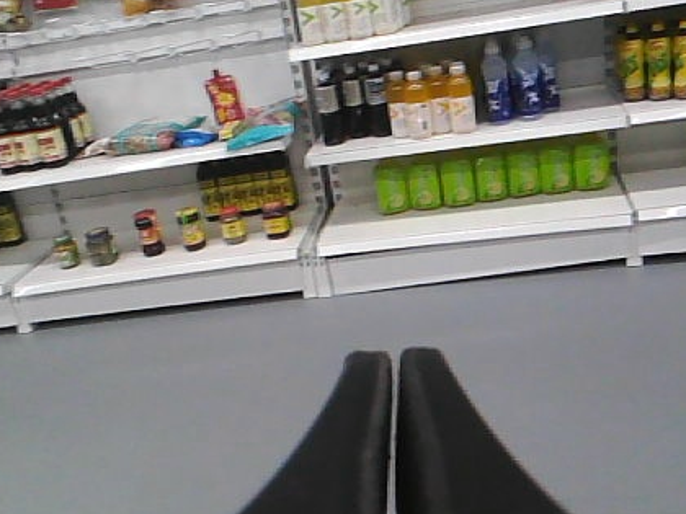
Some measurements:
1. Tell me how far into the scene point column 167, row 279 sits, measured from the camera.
2.38 m
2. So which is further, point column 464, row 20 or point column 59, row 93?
point column 59, row 93
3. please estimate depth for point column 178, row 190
2.67 m
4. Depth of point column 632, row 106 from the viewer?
2.11 m
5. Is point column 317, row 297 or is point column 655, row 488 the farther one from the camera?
point column 317, row 297
